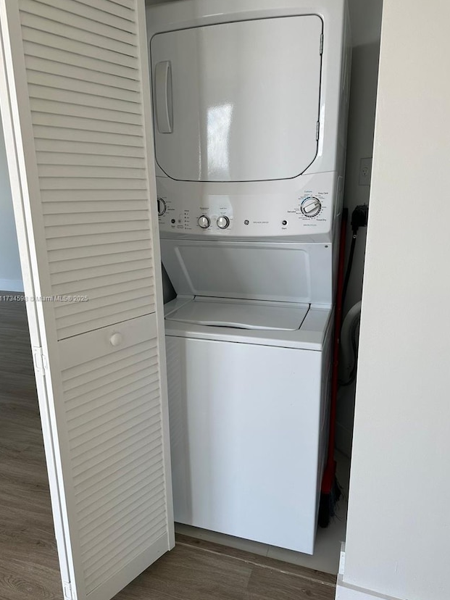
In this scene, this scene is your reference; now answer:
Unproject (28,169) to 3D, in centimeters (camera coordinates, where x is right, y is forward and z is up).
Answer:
(-45, 103, 30)

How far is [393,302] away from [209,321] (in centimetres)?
71

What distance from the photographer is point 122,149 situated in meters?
1.27

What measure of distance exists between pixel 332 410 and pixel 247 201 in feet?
3.34

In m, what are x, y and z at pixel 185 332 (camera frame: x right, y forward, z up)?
(-0.14, 1.56, -0.11)

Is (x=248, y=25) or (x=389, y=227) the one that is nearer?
(x=389, y=227)

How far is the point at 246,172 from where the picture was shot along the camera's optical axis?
4.97 feet

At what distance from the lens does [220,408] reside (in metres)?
1.58

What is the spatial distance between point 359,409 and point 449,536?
397mm

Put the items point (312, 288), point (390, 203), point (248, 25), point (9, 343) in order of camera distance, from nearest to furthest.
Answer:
point (390, 203), point (248, 25), point (312, 288), point (9, 343)

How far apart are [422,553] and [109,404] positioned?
0.96 metres

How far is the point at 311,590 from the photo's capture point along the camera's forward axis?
59.6 inches

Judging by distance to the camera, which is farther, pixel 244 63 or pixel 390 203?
pixel 244 63

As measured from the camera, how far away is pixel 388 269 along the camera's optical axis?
106cm

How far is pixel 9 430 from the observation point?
249cm

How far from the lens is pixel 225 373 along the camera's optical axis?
5.07ft

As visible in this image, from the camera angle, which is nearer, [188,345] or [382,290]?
[382,290]

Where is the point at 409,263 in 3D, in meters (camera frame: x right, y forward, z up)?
(0.43, 1.05, 0.09)

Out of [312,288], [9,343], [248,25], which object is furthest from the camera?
[9,343]

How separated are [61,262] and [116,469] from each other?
67 centimetres

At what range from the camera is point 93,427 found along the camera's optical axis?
1.29 m

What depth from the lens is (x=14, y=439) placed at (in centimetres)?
241

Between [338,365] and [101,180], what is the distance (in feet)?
4.29
